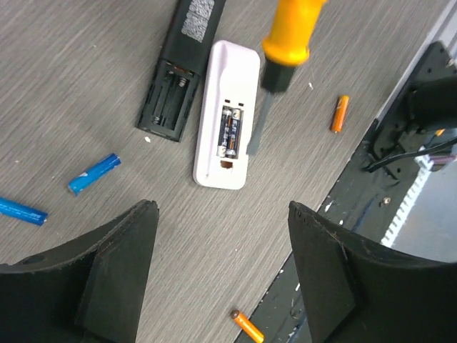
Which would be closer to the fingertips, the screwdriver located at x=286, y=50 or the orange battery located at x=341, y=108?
screwdriver
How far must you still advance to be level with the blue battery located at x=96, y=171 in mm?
59
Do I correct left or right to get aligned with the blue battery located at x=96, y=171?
left
